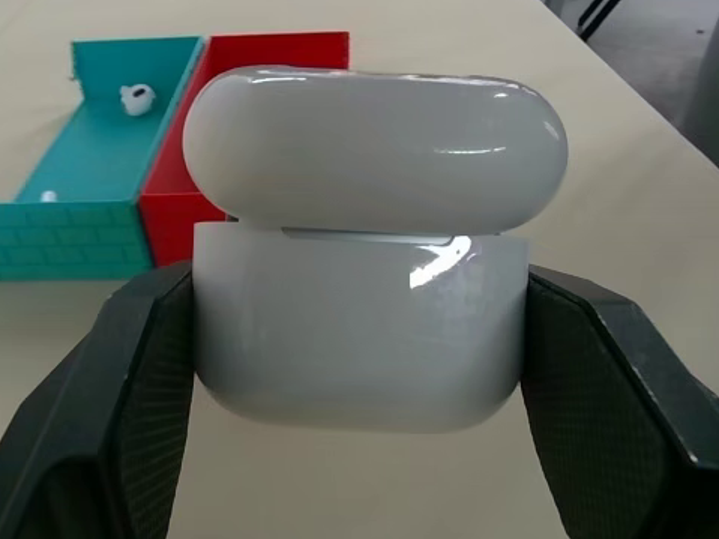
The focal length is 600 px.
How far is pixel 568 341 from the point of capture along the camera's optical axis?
8.2cm

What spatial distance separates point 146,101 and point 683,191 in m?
0.298

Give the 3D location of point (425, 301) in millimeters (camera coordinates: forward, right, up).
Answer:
(86, 9, -4)

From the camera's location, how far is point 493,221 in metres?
0.085

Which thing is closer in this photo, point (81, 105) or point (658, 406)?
point (658, 406)

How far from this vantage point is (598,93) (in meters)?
0.384

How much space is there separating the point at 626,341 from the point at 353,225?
0.123 ft

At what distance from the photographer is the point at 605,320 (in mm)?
76

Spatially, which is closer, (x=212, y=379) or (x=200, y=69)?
(x=212, y=379)

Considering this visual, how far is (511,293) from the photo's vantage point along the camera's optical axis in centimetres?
9.0

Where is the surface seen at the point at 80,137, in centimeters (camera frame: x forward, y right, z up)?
(33.0, -16.3, 7.7)

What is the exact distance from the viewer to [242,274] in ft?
0.283

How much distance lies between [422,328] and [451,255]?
0.037 feet

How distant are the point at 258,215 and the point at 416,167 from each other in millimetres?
23

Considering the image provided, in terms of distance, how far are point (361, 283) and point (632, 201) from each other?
247mm

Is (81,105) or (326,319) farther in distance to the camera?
(81,105)

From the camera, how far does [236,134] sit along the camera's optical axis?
0.257 ft

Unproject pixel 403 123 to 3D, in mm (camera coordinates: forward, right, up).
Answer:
(79, 6, 20)

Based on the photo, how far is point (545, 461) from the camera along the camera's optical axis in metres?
0.088

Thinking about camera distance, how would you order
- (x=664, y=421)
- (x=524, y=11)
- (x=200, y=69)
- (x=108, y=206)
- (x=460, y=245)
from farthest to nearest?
1. (x=524, y=11)
2. (x=200, y=69)
3. (x=108, y=206)
4. (x=460, y=245)
5. (x=664, y=421)

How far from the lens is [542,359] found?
3.49 inches

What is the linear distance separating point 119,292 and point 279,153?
30 mm

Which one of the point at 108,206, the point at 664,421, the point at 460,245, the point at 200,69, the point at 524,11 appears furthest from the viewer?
the point at 524,11
